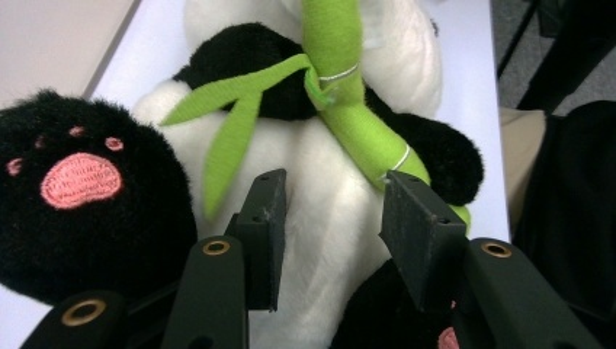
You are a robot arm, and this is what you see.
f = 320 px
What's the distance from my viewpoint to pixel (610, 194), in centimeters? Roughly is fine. about 27 centimeters
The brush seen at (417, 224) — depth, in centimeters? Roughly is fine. no brush in view
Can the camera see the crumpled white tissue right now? no
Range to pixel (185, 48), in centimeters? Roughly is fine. about 25 centimeters
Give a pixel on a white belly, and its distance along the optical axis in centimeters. (327, 218), 10 centimeters
